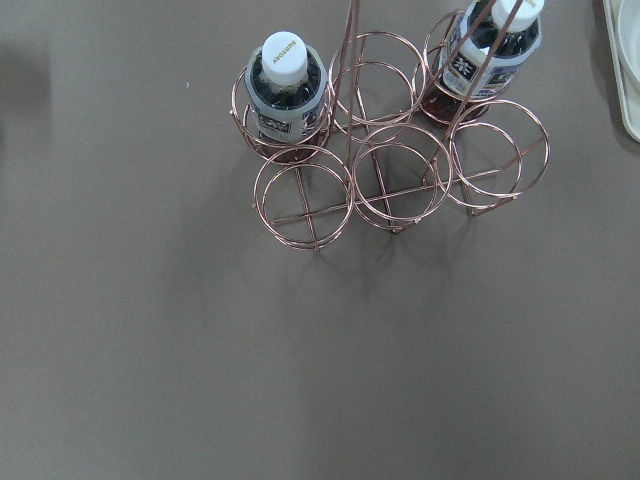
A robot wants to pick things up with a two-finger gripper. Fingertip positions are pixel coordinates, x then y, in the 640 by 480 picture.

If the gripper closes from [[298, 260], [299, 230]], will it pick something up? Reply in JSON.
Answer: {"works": true}

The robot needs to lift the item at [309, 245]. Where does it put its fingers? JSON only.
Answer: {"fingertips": [[306, 223], [308, 268]]}

